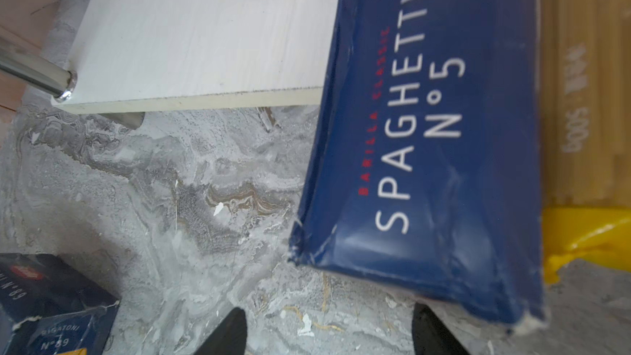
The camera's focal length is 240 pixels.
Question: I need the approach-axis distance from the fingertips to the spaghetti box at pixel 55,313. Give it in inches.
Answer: 2.6 inches

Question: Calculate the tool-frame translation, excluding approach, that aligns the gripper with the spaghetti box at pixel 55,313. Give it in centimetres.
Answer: 20.8 centimetres to the left, 8.4 centimetres down

